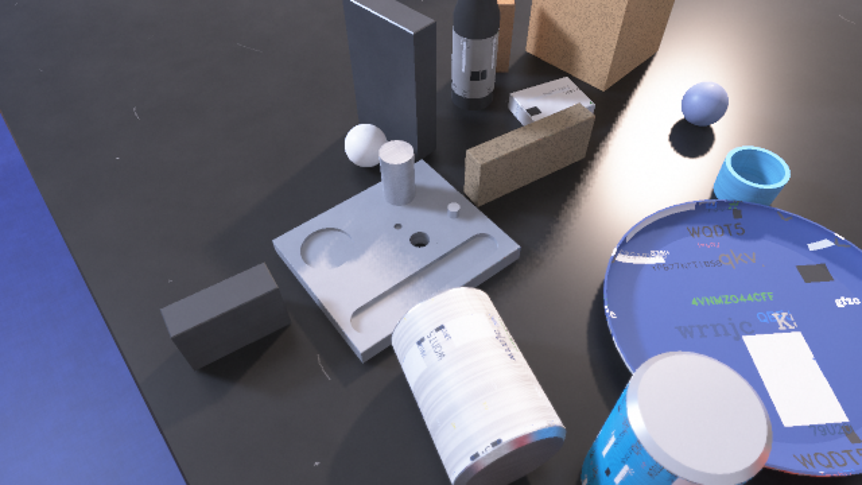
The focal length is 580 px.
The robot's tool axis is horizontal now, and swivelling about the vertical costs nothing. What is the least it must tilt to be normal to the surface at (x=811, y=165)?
approximately 90 degrees
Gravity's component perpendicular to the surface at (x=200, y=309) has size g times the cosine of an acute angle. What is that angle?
approximately 0 degrees
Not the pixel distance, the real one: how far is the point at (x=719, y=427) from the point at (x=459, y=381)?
approximately 13.5 cm
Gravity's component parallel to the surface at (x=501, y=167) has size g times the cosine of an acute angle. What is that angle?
approximately 0 degrees
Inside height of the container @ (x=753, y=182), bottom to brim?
approximately 2.7 cm
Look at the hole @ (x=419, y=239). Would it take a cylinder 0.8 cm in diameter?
yes
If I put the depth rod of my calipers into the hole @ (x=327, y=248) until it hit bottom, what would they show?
approximately 0.4 cm
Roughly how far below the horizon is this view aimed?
approximately 51 degrees
